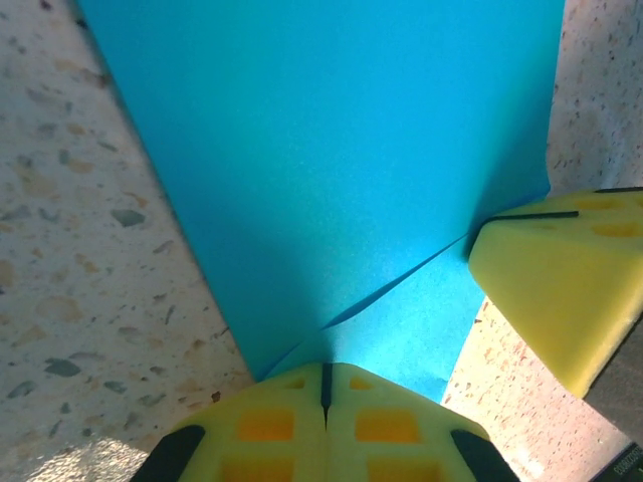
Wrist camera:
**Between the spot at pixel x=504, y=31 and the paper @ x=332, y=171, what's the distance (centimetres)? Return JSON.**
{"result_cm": 4.9}

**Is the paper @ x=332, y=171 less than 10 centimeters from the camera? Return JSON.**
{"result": true}

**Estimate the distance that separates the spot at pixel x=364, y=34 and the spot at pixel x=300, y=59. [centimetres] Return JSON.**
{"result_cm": 1.3}

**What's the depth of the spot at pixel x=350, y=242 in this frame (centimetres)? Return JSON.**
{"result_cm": 8.2}

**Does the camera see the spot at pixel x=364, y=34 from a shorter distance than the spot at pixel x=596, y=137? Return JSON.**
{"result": true}

